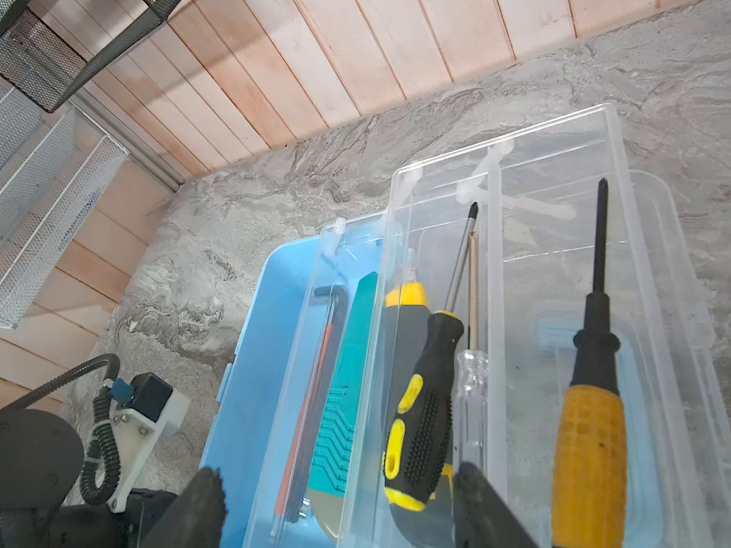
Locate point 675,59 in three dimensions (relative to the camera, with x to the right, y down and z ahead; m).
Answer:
(0.260, -0.171, 0.371)

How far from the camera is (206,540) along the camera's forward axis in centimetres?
8.2

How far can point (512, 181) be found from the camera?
24.9 cm

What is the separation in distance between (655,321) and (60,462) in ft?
0.951

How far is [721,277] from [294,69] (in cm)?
53.7

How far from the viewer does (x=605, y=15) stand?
17.80 inches

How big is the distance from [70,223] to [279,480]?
21.53 inches

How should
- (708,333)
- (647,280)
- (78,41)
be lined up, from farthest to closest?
(78,41), (708,333), (647,280)

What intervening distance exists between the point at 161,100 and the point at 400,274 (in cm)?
66.7

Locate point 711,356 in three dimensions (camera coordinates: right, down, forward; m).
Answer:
(0.197, 0.043, 0.262)

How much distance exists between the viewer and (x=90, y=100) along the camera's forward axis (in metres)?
0.723

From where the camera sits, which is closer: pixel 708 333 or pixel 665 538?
pixel 665 538

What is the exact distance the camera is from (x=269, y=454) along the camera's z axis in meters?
0.377

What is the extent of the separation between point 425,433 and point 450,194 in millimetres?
147

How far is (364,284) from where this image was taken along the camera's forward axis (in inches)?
12.48

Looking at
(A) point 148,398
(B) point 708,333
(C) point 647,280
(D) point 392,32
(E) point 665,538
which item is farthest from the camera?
(D) point 392,32

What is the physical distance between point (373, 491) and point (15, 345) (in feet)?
2.437

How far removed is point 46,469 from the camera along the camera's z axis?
0.214 meters

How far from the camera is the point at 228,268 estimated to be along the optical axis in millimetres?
583

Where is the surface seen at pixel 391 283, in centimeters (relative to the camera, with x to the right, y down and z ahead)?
(1.3, 0.5, 24.6)

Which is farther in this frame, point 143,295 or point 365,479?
point 143,295

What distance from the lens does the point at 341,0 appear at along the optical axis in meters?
0.502

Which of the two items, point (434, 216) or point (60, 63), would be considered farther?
point (60, 63)
